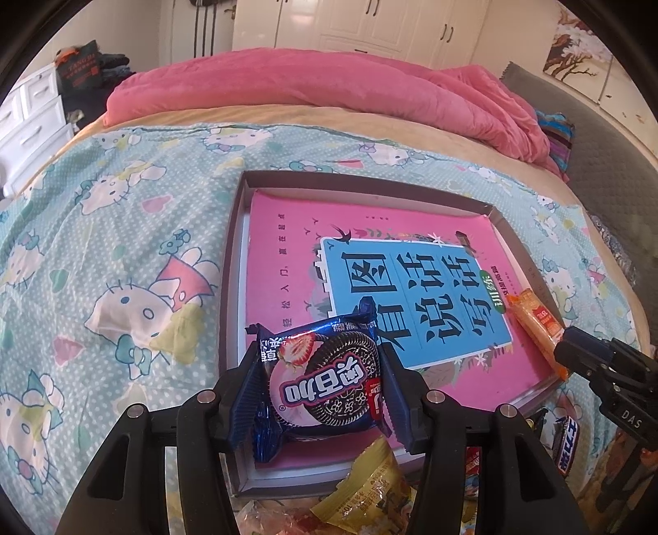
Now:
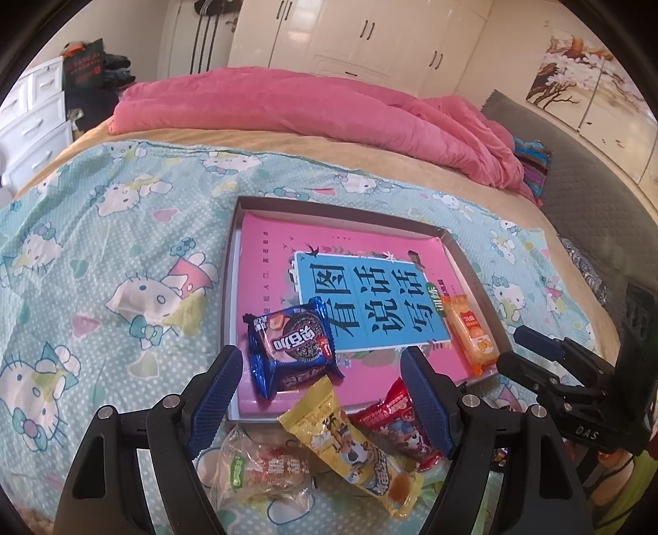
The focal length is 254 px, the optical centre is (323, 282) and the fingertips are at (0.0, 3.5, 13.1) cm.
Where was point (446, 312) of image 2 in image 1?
[507, 308]
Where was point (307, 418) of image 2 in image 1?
[354, 501]
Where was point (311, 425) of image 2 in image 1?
[361, 511]
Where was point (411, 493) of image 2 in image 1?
out of view
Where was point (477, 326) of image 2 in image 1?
[552, 321]
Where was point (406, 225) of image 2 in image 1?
[450, 200]
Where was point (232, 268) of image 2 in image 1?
[238, 265]
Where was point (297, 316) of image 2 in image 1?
[337, 339]
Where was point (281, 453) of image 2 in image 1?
[315, 528]
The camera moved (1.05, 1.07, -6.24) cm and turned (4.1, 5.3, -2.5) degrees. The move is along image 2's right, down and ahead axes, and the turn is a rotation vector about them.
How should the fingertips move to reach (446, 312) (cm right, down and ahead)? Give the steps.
Same point in image 1: (507, 308)
Lens distortion: too large to triangulate
Estimated depth ~ 26.7 cm
Right of the camera ~ 14.0 cm
Down from the camera ~ 3.5 cm
From the fingertips = (right, down, depth) - fingertips = (14.0, 3.5, 26.7) - (0.0, 3.5, 13.1) = (14.0, 0.0, 13.6) cm
Is that point where the fingertips would close? no
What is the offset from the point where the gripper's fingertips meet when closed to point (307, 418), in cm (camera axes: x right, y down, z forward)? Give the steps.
Same point in image 1: (354, 501)
Lens distortion: too large to triangulate
Estimated depth ~ 12.2 cm
Right of the camera ~ -0.9 cm
Down from the camera ~ 7.3 cm
From the fingertips = (right, down, depth) - fingertips = (-0.9, 7.3, 12.2) - (0.0, 3.5, 13.1) = (-0.9, 3.8, -0.9) cm
Is that point where the fingertips would close? no
